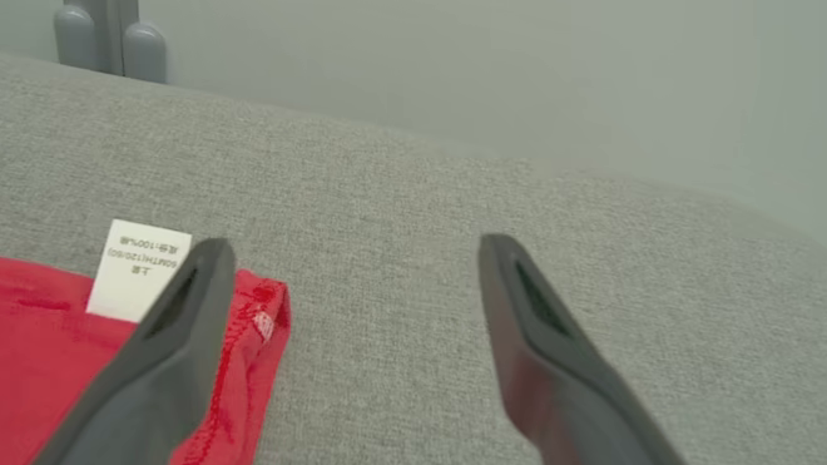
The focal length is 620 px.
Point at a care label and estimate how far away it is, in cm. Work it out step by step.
Position in the image: (144, 253)
Opposite edges: (125, 319), (153, 227)
Span in pixels = √((153 - 125)² + (319 - 227)²) = 96 px
Actual span ≈ 3.1 cm
Depth = focal length · actual span / span in pixels = 620 · 3.1 / 96 = 20.0 cm
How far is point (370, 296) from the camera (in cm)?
23.4
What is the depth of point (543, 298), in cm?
9.2
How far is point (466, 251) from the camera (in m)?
0.264
